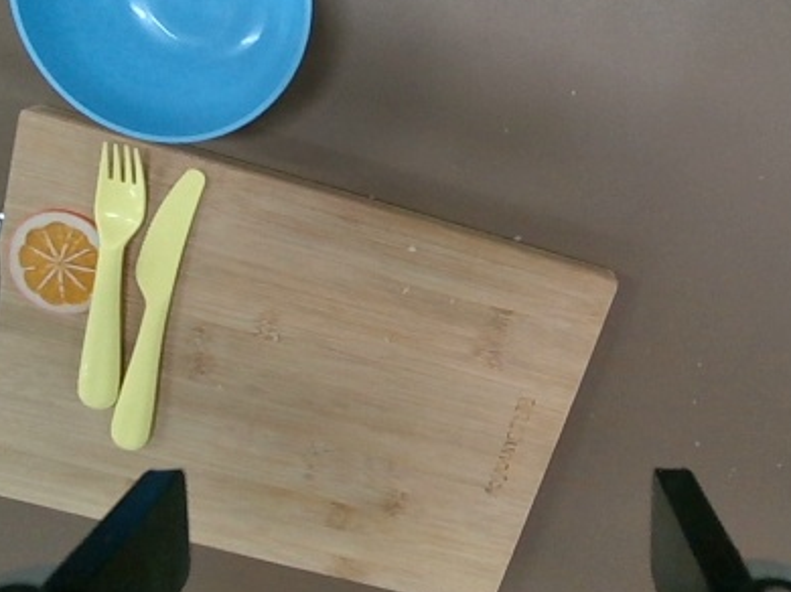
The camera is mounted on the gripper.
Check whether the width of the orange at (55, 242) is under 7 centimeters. Yes.
